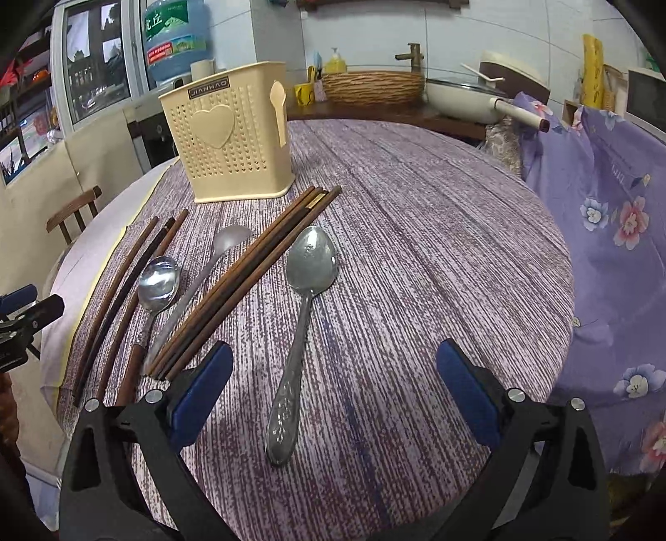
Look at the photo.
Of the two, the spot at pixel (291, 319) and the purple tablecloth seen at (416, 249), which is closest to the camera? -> the spot at pixel (291, 319)
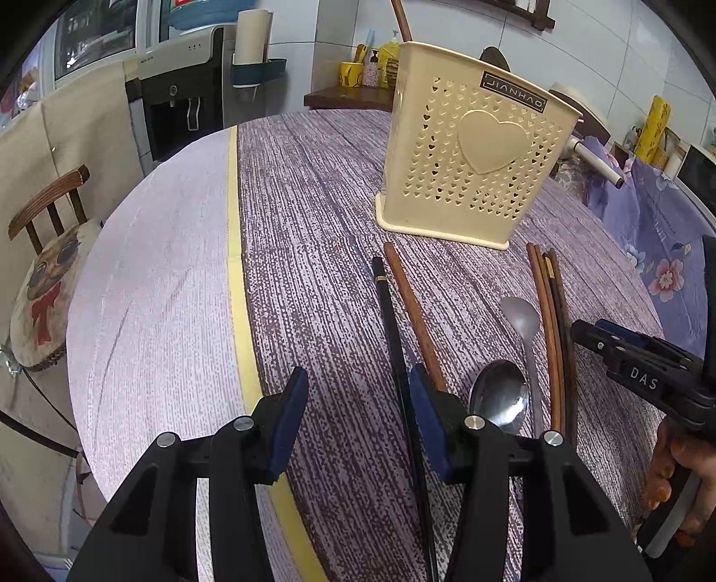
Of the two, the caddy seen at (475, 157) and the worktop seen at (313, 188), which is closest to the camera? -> the caddy
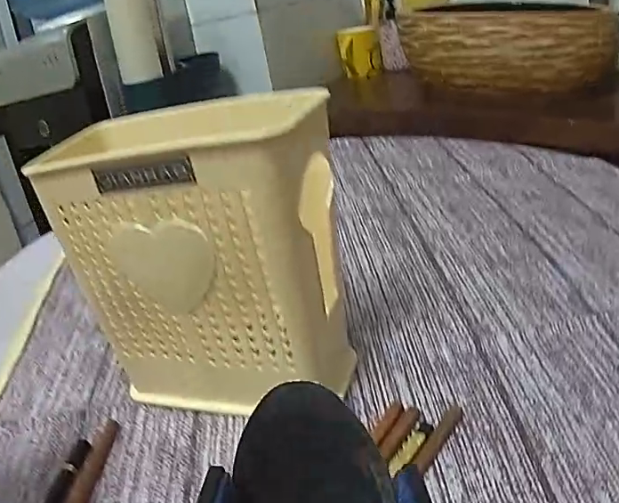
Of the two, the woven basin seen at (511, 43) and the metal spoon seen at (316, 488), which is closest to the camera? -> the metal spoon
